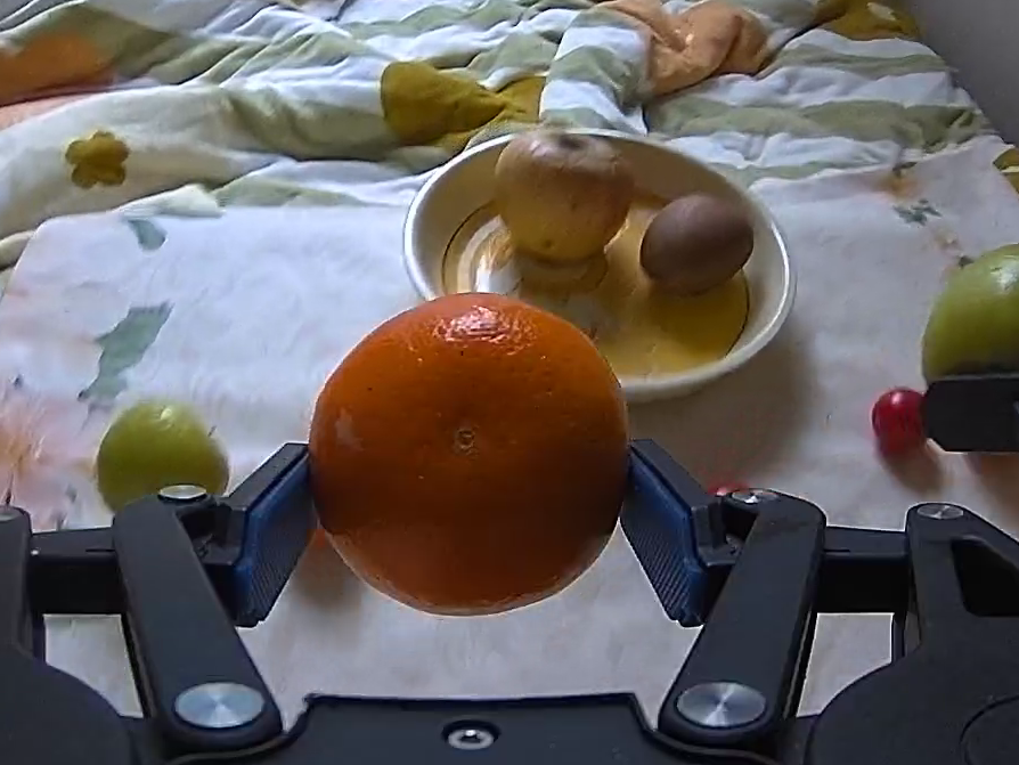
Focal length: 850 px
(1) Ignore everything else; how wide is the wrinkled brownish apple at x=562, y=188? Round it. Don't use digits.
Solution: Seven centimetres.
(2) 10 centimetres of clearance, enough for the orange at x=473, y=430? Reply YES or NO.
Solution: YES.
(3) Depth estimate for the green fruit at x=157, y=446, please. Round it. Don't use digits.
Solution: Thirty centimetres.
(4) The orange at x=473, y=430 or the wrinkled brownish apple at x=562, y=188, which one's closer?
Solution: The orange.
